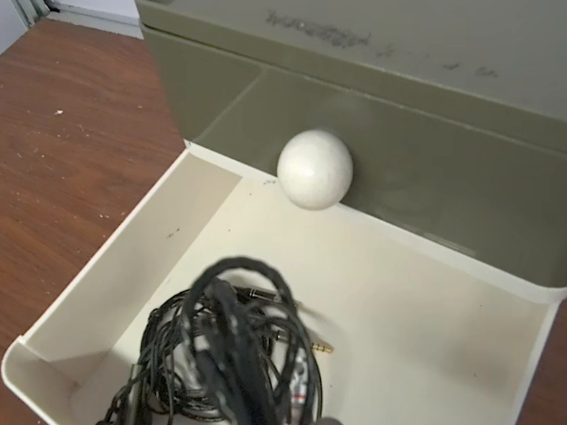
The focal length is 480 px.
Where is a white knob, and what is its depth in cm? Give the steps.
Position in the image: (315, 159)
Opposite edges: (277, 169), (352, 169)
Span in pixels = 352 - 277 = 75 px
Actual span ≈ 2.8 cm
Distance = focal length · actual span / span in pixels = 480 · 2.8 / 75 = 17.9 cm
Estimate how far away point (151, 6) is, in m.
0.18
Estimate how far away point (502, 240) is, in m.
0.17
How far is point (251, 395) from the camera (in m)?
0.09
